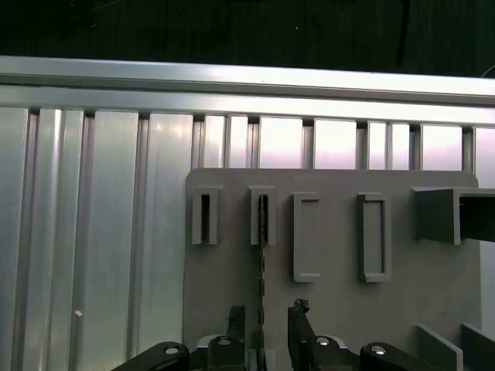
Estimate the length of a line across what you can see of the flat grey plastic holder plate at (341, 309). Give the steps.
Real span ≈ 20.7 cm
Edges: (185, 269), (479, 269)
Span in the image = 479 − 185 = 294 px
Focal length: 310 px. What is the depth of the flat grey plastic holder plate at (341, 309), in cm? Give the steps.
Distance = focal length × real span / span in the image = 310 × 20.7 / 294 = 21.8 cm
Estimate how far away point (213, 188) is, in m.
0.189
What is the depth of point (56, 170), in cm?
21.7
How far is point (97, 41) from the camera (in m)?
1.042
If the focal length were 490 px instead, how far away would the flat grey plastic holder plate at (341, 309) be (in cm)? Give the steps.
Distance = focal length × real span / span in the image = 490 × 20.7 / 294 = 34.5 cm
